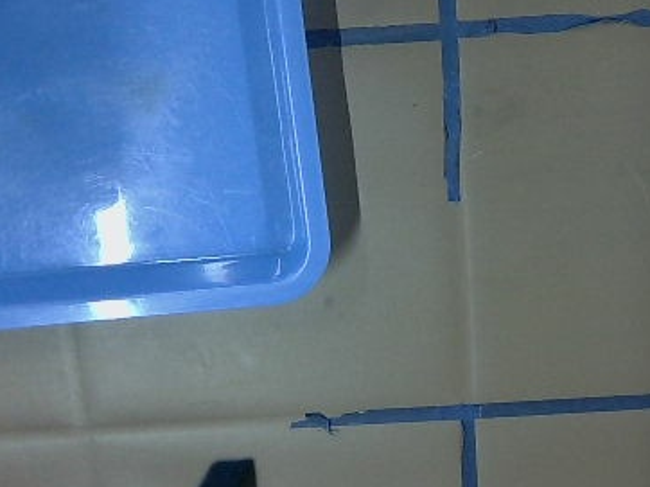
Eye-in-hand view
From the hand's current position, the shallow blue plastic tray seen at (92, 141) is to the left.
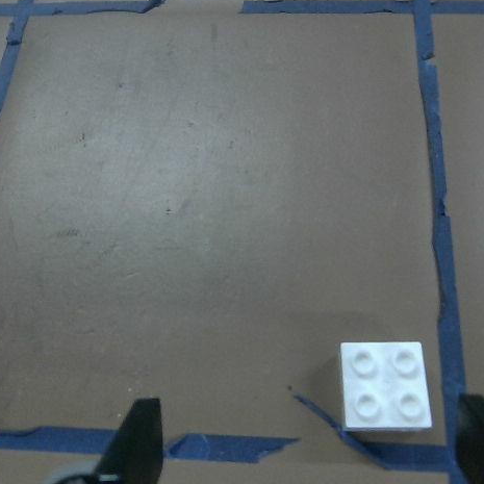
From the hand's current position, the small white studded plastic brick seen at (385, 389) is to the right.
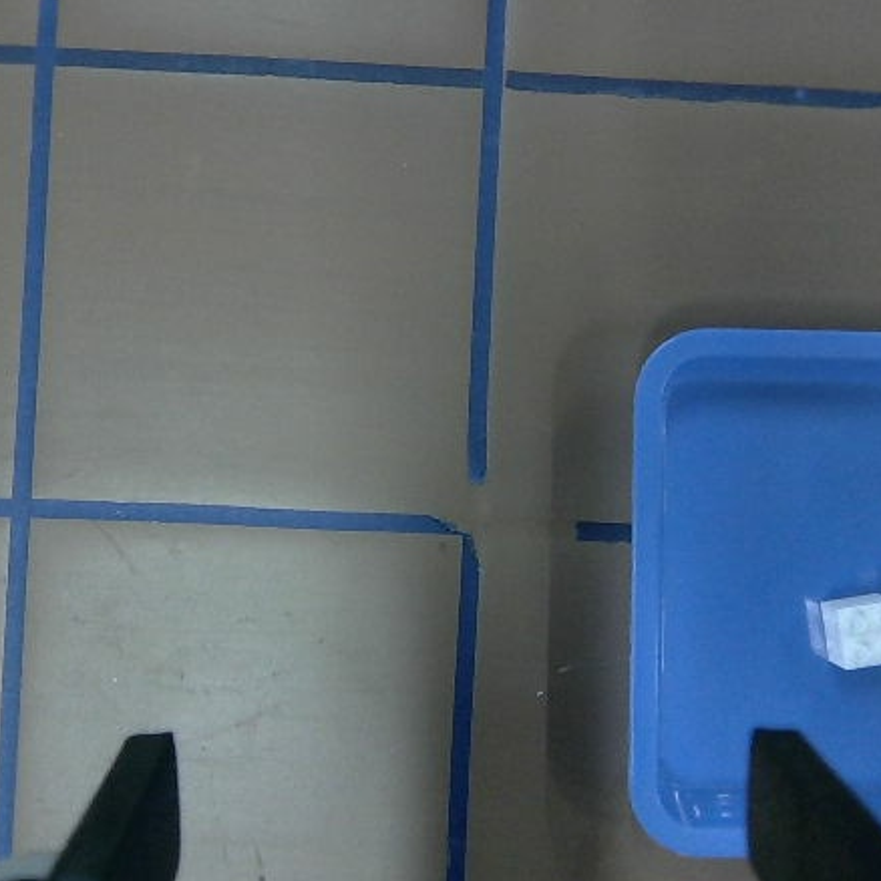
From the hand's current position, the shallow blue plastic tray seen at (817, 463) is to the right.
